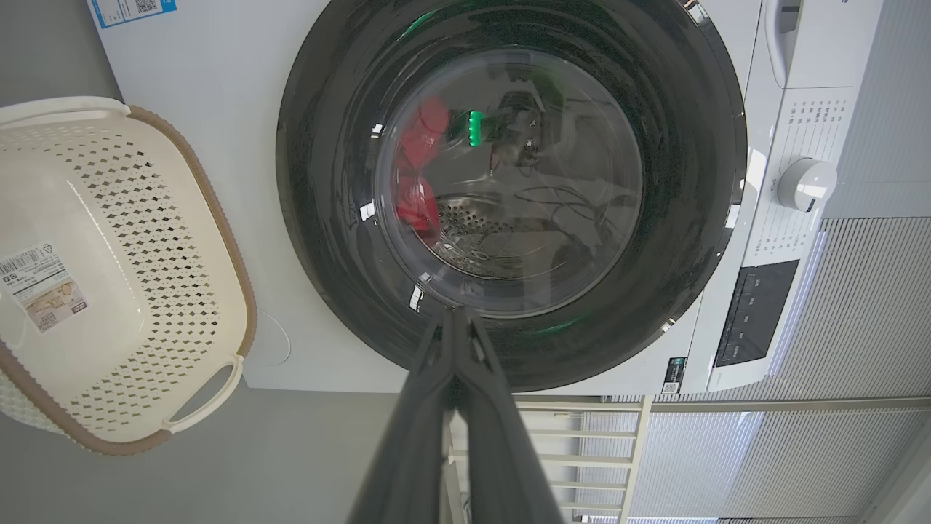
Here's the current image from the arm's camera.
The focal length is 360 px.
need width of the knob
4.7 cm

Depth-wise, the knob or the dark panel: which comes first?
The knob

